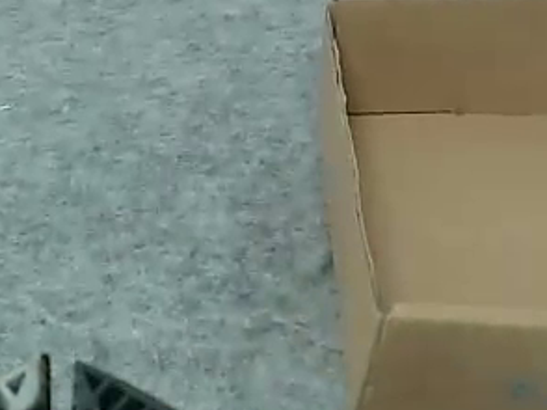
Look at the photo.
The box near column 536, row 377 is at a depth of 25.6 cm.
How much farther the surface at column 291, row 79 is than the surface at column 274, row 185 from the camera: 5.8 cm.
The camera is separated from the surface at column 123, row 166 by 39.1 cm.
